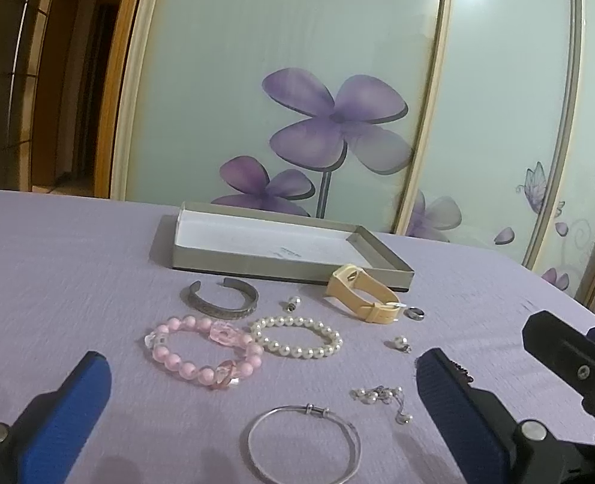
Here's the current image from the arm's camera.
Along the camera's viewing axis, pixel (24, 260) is 0.312 m out.
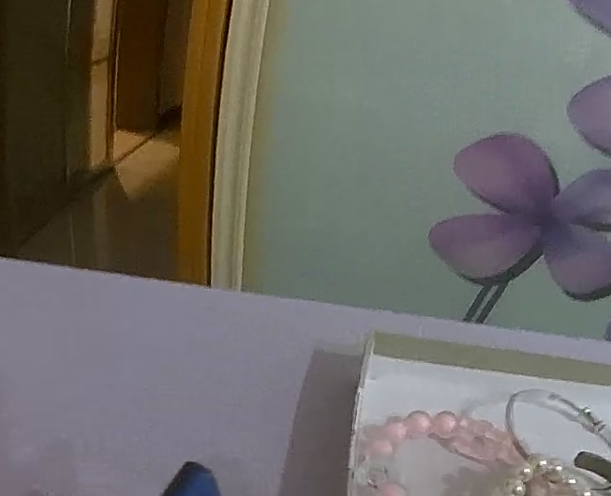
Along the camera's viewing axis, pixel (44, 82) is 1.946 m out.
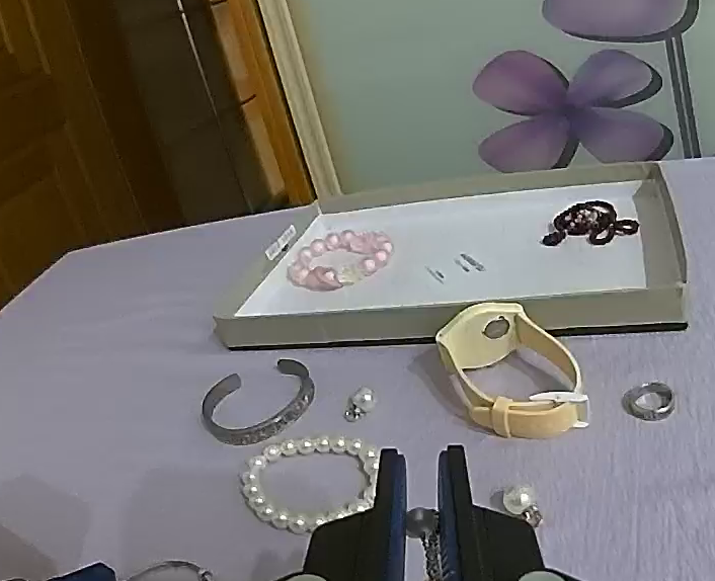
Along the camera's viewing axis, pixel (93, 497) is 0.325 m out.
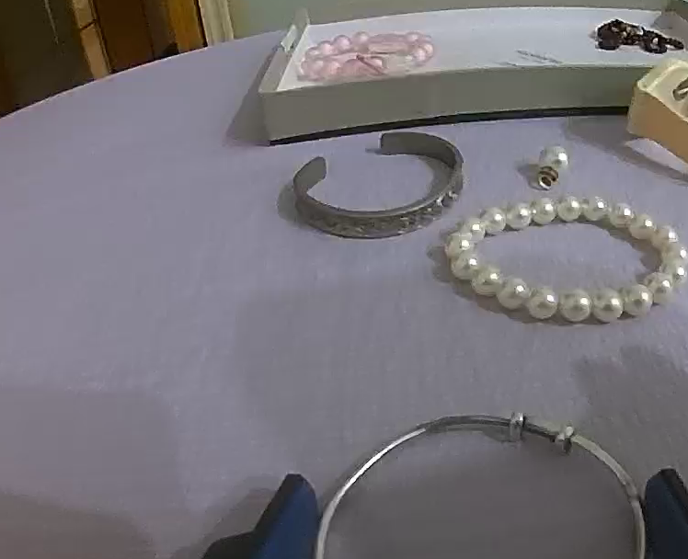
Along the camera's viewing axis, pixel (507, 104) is 0.250 m out.
